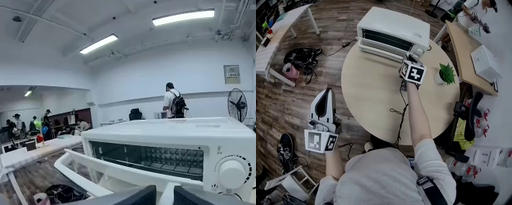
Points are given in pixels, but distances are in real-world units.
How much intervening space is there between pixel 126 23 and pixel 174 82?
2185mm

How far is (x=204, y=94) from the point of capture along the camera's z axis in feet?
9.984

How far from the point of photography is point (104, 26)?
3167mm

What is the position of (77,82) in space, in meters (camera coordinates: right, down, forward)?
(-1.918, -0.767, 4.555)

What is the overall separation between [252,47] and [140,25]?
3224 millimetres

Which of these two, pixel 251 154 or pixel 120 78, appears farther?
pixel 120 78

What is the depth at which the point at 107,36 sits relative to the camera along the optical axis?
284.2cm

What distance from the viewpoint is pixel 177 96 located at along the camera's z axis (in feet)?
8.018

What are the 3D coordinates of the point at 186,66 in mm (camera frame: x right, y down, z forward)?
(1720, -1182, 3288)

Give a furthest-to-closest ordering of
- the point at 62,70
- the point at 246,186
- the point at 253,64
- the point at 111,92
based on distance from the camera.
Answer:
the point at 111,92
the point at 62,70
the point at 253,64
the point at 246,186

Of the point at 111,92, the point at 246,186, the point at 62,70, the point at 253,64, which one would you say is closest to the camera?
the point at 246,186

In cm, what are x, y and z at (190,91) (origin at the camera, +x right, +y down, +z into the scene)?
(187.0, -38.4, 325.6)

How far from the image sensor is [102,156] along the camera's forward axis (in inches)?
15.04

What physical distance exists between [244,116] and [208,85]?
1.496 meters

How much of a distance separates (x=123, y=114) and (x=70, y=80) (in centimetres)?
231.1

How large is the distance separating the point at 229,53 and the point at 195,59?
1072 mm

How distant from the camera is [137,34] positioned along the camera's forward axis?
11.277 ft

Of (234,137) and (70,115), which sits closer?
(234,137)

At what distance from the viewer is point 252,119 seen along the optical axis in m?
2.115

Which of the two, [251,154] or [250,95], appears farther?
[250,95]

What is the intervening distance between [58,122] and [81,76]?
324.8cm

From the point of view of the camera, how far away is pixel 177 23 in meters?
2.778

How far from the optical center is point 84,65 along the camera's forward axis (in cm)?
488.2
